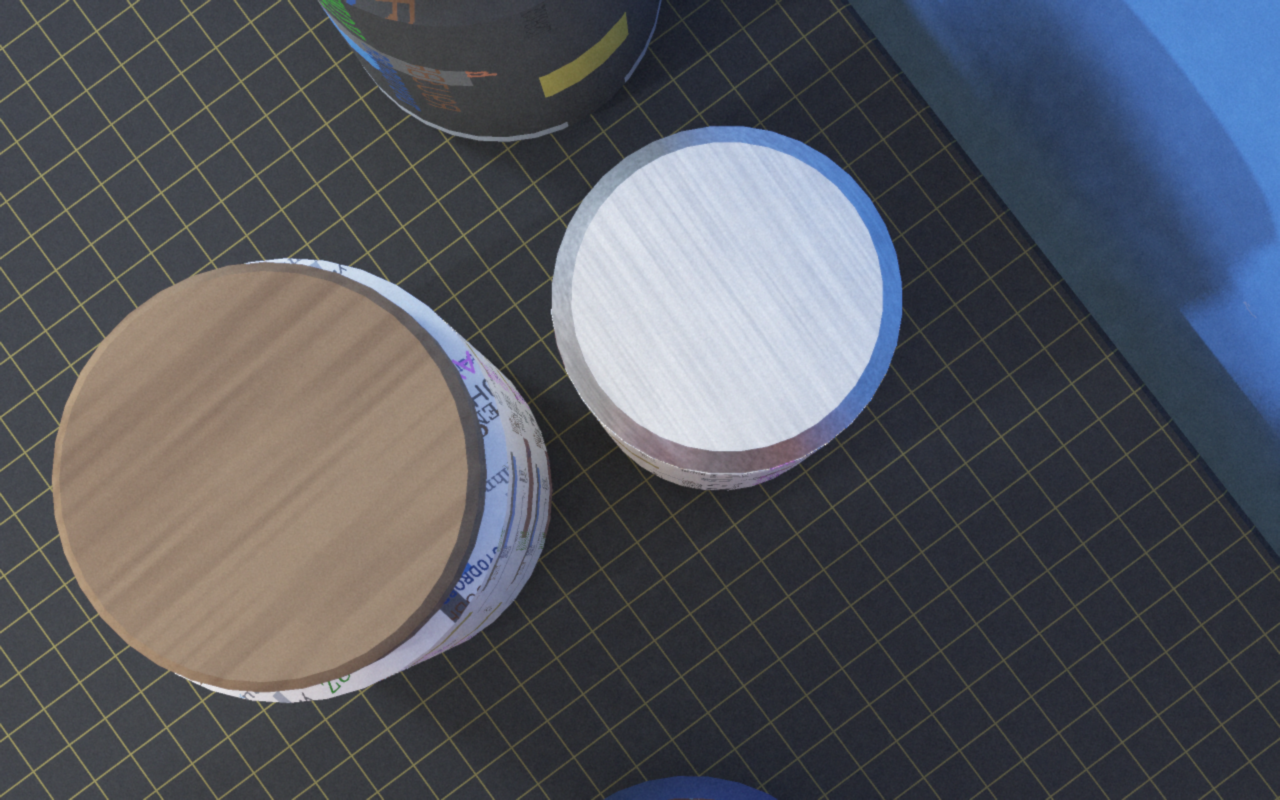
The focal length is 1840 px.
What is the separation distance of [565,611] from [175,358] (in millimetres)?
157

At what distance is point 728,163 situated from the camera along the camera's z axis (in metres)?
0.344

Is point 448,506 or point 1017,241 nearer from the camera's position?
point 448,506

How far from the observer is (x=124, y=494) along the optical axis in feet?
1.079

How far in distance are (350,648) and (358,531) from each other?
0.021 metres

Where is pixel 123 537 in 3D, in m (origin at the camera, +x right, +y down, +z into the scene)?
(-0.092, 0.024, 0.328)

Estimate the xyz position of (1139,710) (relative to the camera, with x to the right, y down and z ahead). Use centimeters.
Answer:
(12.3, 7.7, 45.5)

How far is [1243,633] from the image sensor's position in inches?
17.94

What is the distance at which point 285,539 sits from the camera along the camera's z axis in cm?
32.7

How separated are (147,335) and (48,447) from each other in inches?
5.96

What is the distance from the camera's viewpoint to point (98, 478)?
1.080ft

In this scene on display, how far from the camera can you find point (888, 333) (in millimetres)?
343

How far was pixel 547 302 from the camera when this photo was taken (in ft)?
1.530

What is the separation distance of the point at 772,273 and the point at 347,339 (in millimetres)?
79

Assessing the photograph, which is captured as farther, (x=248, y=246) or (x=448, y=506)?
(x=248, y=246)

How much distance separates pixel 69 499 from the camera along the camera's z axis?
329mm
